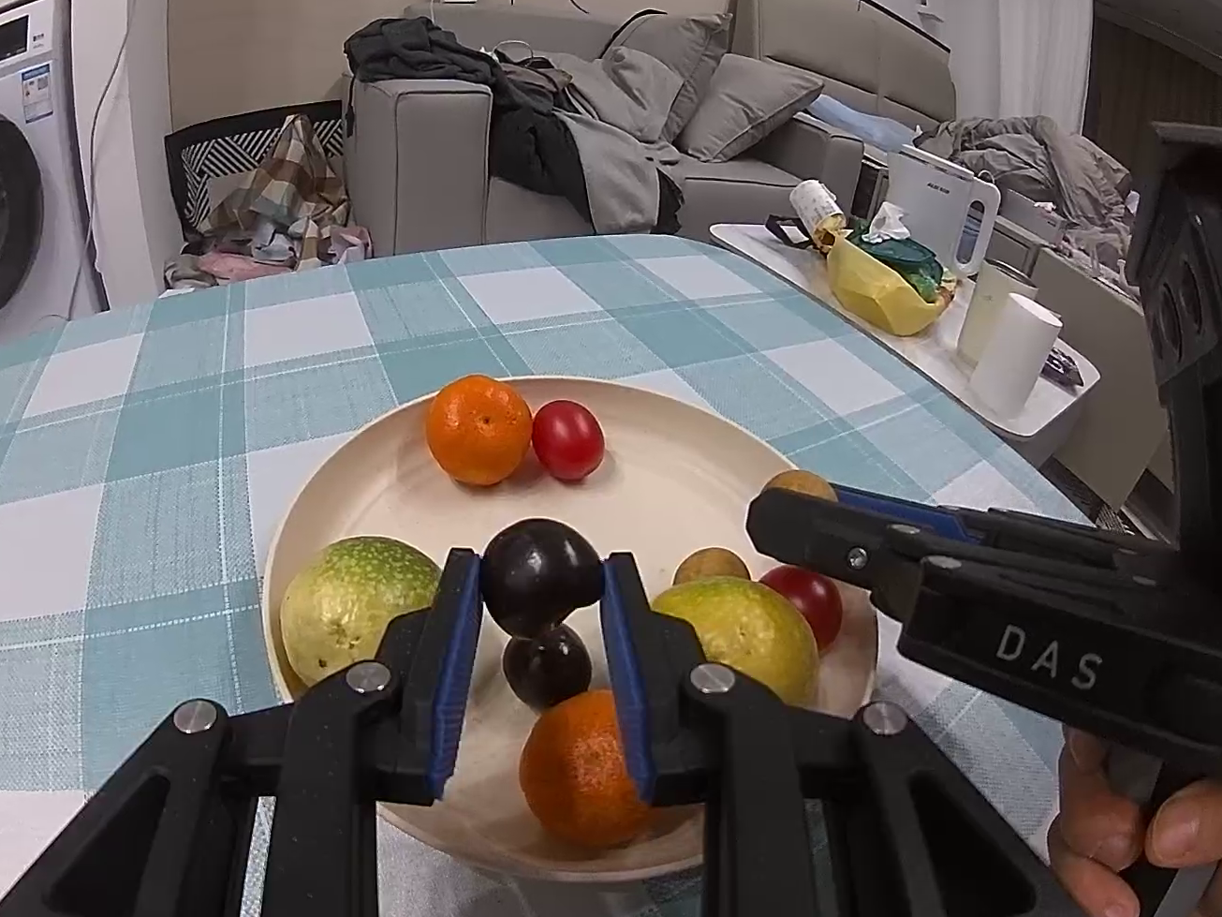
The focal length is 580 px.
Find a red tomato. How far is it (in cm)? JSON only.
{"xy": [568, 440], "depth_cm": 25.3}
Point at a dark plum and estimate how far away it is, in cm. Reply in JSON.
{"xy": [540, 587], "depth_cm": 12.6}
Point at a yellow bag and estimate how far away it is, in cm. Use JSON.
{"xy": [885, 290], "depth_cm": 66.0}
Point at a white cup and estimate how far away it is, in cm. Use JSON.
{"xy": [1016, 351], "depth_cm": 52.5}
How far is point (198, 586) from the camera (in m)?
0.20
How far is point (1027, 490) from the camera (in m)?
0.29
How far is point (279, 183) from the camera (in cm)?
154.3
